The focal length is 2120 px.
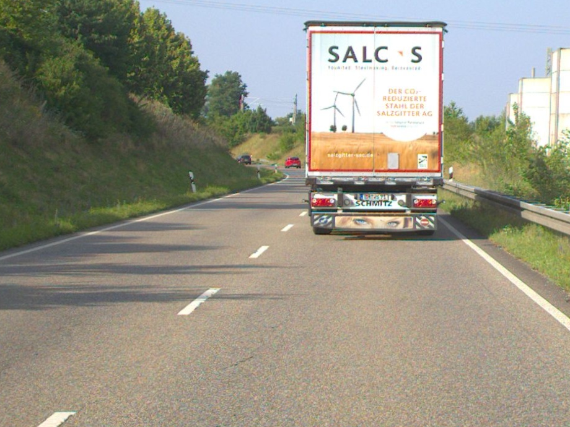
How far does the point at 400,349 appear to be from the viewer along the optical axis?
1744cm

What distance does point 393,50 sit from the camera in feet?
126

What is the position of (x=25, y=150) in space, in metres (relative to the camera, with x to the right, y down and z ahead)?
(-8.03, -1.95, 66.15)

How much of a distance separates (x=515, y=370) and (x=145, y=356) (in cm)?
296

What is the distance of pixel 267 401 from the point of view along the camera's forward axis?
45.2 feet

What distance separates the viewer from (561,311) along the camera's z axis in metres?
22.1

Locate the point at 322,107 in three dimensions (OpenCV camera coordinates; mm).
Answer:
(666, -1873, 37985)

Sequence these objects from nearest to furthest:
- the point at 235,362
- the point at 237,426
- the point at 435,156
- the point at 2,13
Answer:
the point at 237,426, the point at 235,362, the point at 435,156, the point at 2,13

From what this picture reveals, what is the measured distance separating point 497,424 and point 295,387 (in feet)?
7.49

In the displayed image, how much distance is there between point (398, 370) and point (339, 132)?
22.7 meters

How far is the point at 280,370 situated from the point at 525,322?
532 centimetres

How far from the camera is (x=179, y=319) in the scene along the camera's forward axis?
67.5 feet

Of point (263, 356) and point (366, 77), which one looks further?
point (366, 77)

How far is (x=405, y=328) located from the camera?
1977 cm

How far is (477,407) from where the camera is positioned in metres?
13.4

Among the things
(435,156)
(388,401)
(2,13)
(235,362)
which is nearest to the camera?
(388,401)

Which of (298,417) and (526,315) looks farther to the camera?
(526,315)

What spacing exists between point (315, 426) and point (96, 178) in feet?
197

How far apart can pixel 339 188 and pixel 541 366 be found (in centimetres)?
2237

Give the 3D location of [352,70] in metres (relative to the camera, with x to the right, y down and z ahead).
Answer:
(1.21, -2.56, 38.32)

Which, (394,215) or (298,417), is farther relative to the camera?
(394,215)

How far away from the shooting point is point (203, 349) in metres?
17.5

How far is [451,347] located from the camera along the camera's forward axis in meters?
17.9
